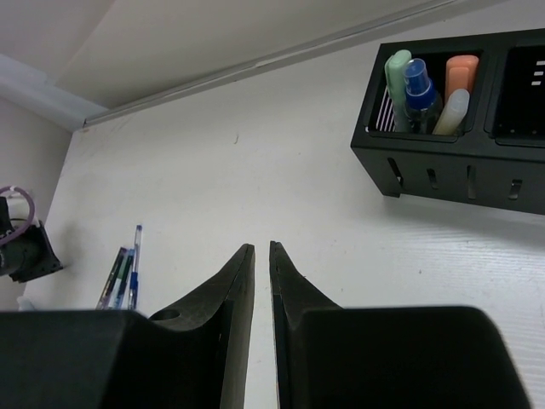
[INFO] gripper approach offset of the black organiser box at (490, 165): 96 millimetres
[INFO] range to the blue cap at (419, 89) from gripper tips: 203 millimetres
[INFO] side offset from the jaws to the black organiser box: 163 millimetres right
